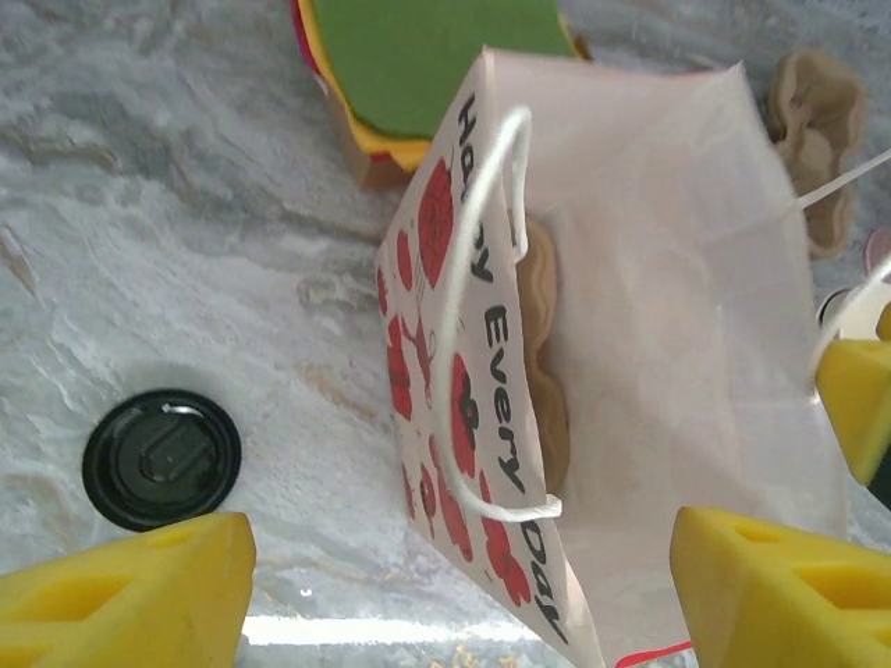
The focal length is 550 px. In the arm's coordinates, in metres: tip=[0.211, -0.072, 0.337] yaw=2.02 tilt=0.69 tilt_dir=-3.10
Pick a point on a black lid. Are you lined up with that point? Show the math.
Black lid: at (162, 458)
Going straight down, the gripper lands at: (321, 458)
Gap right in the picture ≈ -0.103 m
Gap up in the picture ≈ 0.002 m
Picture right, in the arm's axes = (cos(yaw), sin(yaw)) = (cos(2.02), sin(2.02)) = (-0.434, 0.901)
Picture up, in the arm's axes = (-sin(yaw), cos(yaw)) = (-0.901, -0.434)
Move = gap right × picture right + gap up × picture up = -0.103 × (-0.434, 0.901) + 0.002 × (-0.901, -0.434) = (0.043, -0.094) m
New position = tip + move = (0.211, -0.072) + (0.043, -0.094) = (0.254, -0.166) m
Distance to move = √(0.043² + (-0.094)²) = 0.103 m
Lined up (within 0.02 m)? 0.103 ≥ 0.02, so no
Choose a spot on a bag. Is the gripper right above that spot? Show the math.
Bag: at (655, 180)
Going straight down, the gripper lands at: (321, 458)
Gap right in the picture ≈ 0.142 m
Gap up in the picture ≈ 0.142 m
Picture right, in the arm's axes = (cos(yaw), sin(yaw)) = (cos(2.02), sin(2.02)) = (-0.434, 0.901)
Picture up, in the arm's axes = (-sin(yaw), cos(yaw)) = (-0.901, -0.434)
Move = gap right × picture right + gap up × picture up = 0.142 × (-0.434, 0.901) + 0.142 × (-0.901, -0.434) = (-0.190, 0.066) m
New position = tip + move = (0.211, -0.072) + (-0.190, 0.066) = (0.021, -0.006) m
Distance to move = √((-0.190)² + 0.066²) = 0.201 m
Lined up (within 0.02 m)? 0.201 ≥ 0.02, so no
